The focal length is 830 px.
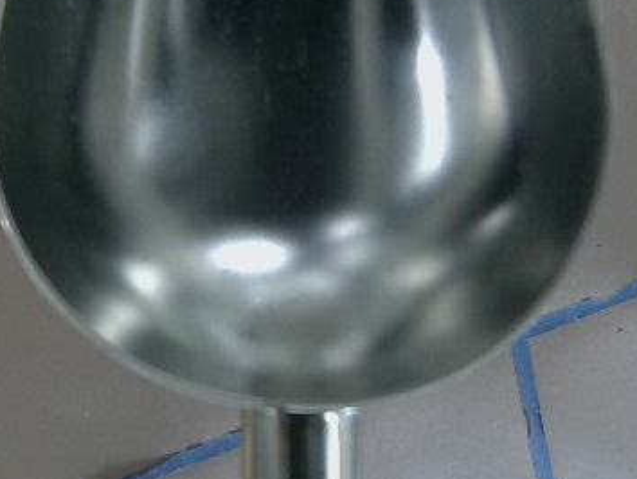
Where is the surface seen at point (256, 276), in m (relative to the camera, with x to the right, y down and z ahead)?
(-0.009, 0.006, 0.124)

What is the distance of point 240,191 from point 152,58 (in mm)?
27

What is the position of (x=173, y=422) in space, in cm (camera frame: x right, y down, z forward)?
(-7.3, 9.2, 41.4)

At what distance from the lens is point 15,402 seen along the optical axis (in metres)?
0.385

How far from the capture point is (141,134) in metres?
0.129

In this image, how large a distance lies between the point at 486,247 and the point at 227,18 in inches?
2.18

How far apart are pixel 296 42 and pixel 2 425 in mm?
315

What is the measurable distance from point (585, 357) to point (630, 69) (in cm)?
15.7

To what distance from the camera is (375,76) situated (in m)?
0.137

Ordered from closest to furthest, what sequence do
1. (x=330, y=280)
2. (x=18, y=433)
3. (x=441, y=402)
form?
(x=330, y=280)
(x=18, y=433)
(x=441, y=402)

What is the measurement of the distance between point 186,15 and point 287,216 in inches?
1.49

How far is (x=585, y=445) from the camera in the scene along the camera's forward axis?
0.498 m

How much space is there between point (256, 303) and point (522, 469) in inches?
16.06

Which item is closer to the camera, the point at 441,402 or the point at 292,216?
the point at 292,216

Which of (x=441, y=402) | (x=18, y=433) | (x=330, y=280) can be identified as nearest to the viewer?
(x=330, y=280)

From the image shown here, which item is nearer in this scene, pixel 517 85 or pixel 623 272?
pixel 517 85

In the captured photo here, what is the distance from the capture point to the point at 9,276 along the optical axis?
36.2cm

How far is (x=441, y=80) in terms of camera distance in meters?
0.138

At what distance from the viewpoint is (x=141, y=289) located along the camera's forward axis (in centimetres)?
12.1

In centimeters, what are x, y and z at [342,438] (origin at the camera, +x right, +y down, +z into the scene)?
(0.3, 2.7, 11.6)

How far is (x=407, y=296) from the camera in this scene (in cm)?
12.6

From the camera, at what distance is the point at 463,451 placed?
47.5 cm
